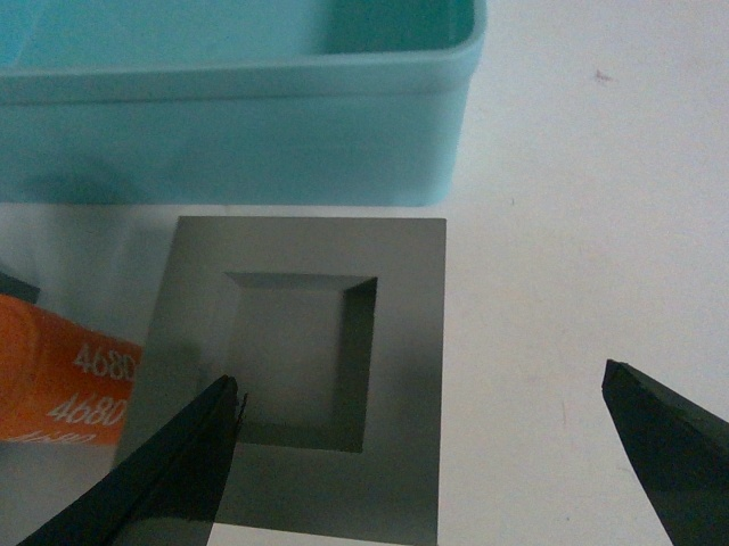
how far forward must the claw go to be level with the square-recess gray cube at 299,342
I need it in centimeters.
3.7cm.
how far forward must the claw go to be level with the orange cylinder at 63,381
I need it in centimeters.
3.5cm.
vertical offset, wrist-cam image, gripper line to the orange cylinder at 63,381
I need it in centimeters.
3.4cm down.
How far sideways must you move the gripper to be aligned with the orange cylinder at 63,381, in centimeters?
10.7cm to the left.
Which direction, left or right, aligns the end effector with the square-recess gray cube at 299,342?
Left.
